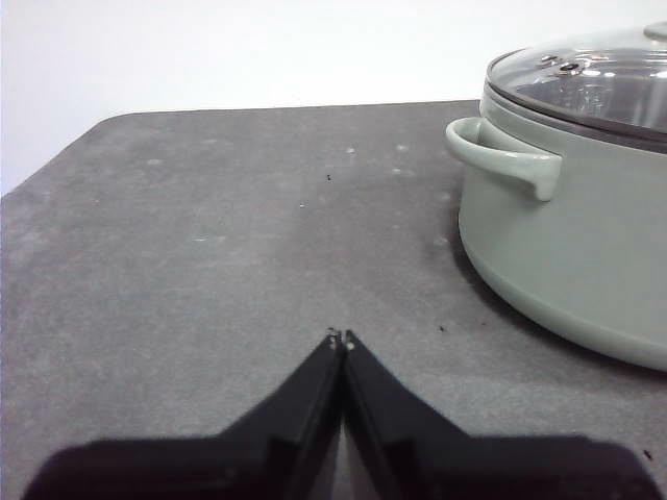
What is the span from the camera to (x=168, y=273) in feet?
1.232

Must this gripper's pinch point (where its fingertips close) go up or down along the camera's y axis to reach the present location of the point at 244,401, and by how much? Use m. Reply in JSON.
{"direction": "down", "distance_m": 0.058}

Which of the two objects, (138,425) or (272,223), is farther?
(272,223)

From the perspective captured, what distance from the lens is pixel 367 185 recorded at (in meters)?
0.501

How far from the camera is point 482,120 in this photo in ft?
0.954

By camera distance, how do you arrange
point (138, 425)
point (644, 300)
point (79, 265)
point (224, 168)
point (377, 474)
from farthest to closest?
point (224, 168)
point (79, 265)
point (138, 425)
point (644, 300)
point (377, 474)

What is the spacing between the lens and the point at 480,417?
253 millimetres

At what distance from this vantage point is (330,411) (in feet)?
0.347

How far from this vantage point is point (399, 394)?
93 mm

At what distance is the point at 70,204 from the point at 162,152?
153mm

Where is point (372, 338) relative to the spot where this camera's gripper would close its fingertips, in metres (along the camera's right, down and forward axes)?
(0.020, 0.030, 0.173)

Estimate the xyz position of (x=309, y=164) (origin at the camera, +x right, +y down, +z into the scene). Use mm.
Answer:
(-38, -103, 559)

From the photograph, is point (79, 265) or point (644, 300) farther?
point (79, 265)

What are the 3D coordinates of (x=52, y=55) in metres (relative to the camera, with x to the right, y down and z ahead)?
(-0.434, -0.294, 0.713)

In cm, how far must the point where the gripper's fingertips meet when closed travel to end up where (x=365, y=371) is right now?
2.9

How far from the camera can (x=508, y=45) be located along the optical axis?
0.739m

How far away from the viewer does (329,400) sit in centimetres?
10.3

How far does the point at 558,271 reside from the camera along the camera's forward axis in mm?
257

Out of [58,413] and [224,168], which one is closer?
[58,413]

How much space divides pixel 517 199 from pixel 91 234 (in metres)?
0.366

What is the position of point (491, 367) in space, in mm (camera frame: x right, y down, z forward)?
(89, 69, 282)

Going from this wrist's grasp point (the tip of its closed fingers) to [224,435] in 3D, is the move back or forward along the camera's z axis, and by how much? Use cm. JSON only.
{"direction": "back", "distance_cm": 5.4}

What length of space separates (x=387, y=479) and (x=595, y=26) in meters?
0.843

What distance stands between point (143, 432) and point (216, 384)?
0.044m

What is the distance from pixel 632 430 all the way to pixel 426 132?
465 mm

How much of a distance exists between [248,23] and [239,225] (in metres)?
0.417

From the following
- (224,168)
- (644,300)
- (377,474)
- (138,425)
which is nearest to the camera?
(377,474)
